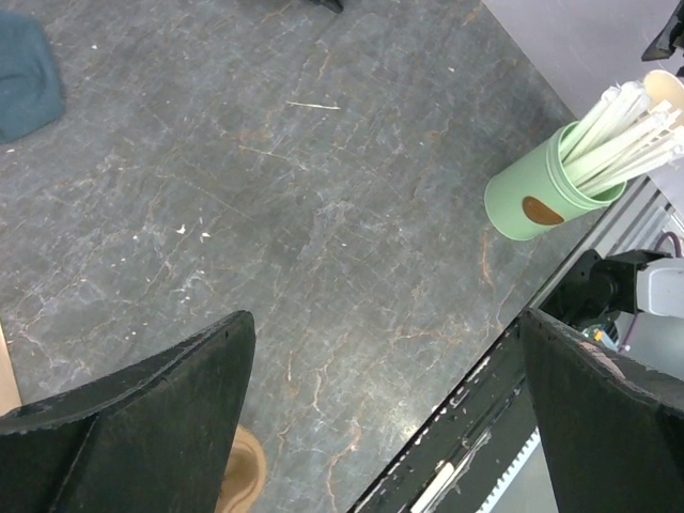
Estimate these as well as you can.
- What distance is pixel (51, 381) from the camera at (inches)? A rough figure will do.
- 18 inches
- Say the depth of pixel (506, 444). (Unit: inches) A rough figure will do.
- 22 inches
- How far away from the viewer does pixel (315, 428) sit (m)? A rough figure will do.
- 0.51 meters
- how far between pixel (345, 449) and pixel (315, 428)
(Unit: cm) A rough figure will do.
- 4 centimeters
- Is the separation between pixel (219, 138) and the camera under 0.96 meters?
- yes
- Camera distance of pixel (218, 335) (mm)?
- 121 millimeters
